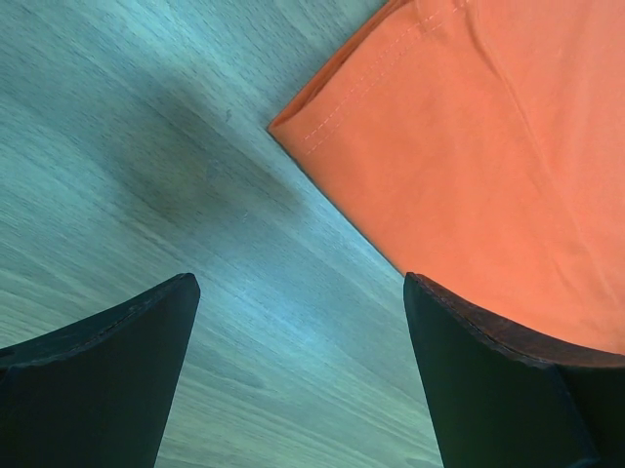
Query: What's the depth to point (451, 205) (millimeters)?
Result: approx. 224 millimeters
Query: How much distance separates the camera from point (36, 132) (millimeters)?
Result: approx. 147 millimeters
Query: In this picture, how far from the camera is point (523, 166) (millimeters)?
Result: approx. 232 millimeters
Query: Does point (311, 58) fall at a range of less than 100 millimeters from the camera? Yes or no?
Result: no
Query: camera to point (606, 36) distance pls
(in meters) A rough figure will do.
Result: approx. 0.22 meters
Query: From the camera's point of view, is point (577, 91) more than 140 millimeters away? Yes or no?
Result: yes
